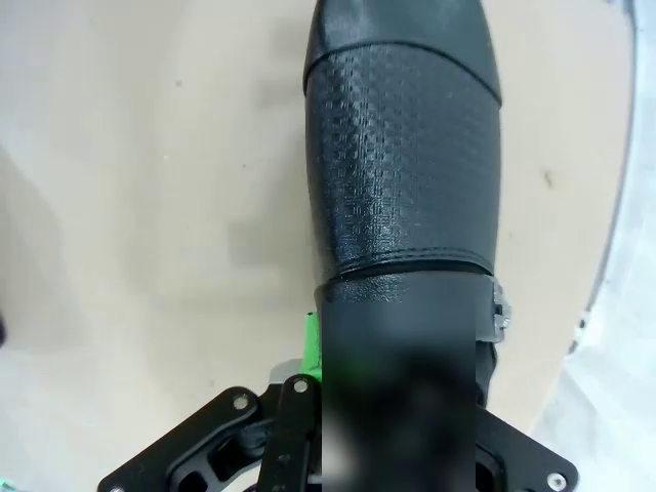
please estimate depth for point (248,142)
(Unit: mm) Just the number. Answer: 198
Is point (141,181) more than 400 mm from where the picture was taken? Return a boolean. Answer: False
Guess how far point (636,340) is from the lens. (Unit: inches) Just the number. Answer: 41
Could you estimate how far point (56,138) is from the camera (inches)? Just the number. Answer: 7
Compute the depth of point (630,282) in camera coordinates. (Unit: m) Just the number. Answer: 1.08
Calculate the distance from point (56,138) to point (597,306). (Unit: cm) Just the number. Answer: 167
